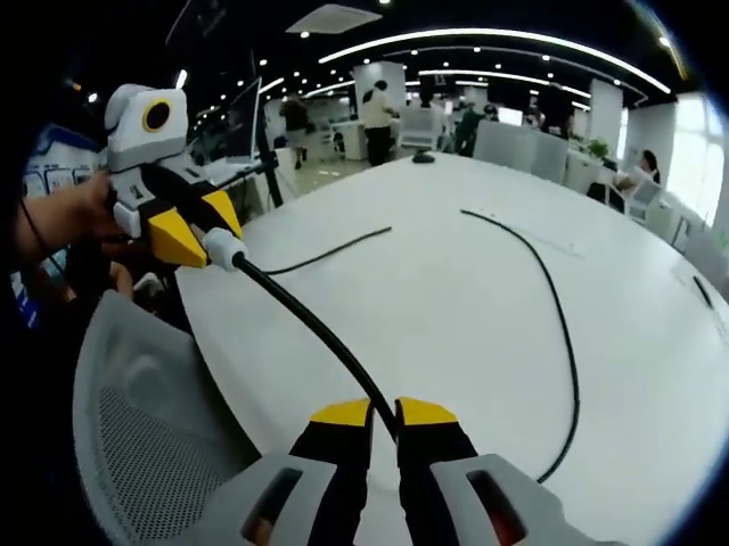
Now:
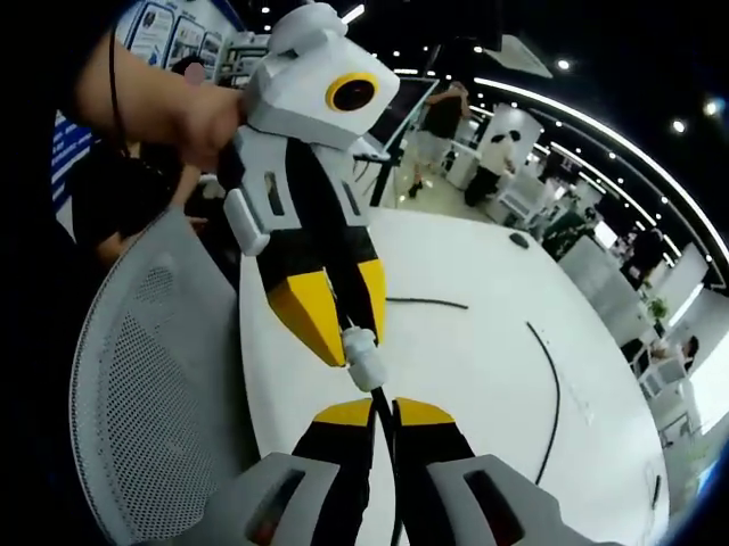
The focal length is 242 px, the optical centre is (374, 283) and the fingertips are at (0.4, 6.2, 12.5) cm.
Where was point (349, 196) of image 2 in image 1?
[190, 172]
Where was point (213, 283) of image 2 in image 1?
[167, 334]
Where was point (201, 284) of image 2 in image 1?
[156, 339]
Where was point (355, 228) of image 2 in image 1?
[196, 183]
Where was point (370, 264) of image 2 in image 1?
[213, 194]
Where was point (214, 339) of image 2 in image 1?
[188, 380]
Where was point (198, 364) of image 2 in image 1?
[184, 410]
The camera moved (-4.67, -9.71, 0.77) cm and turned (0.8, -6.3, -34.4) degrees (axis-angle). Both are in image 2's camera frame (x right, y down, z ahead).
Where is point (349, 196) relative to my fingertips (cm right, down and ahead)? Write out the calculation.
In image 1: (190, 172)
Lens distortion: too large to triangulate
Depth by eye ≈ 13.7 cm
Right of the camera ≈ -1.5 cm
Down from the camera ≈ -5.2 cm
Offset = (right, down, depth) − fingertips = (-1.5, -5.2, 13.7) − (0.4, 6.2, 12.5) = (-1.9, -11.4, 1.2) cm
Between the fingers? no
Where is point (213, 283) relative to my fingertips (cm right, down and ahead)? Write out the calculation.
In image 1: (167, 334)
Lens distortion: too large to triangulate
Depth by eye ≈ 26.7 cm
Right of the camera ≈ -21.3 cm
Down from the camera ≈ 0.1 cm
Offset = (right, down, depth) − fingertips = (-21.3, 0.1, 26.7) − (0.4, 6.2, 12.5) = (-21.7, -6.1, 14.2) cm
Between the fingers? no
